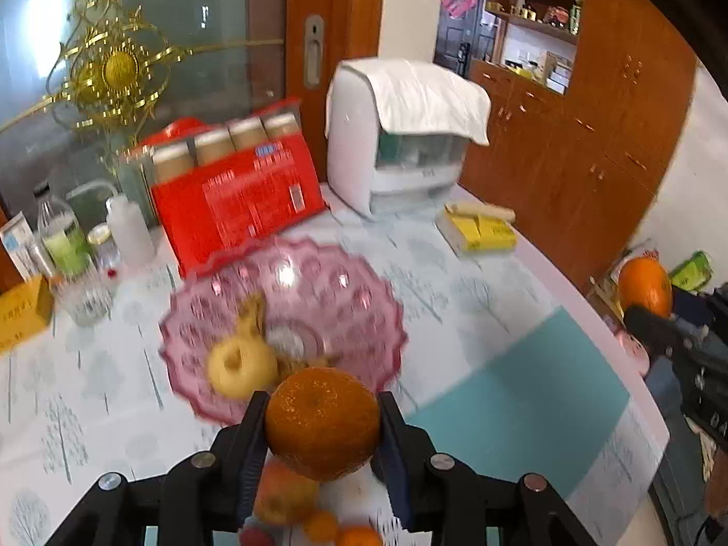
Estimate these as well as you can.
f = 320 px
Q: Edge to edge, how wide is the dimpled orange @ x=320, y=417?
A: around 4.0 cm
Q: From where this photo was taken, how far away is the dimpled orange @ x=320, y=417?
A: around 9.6 cm
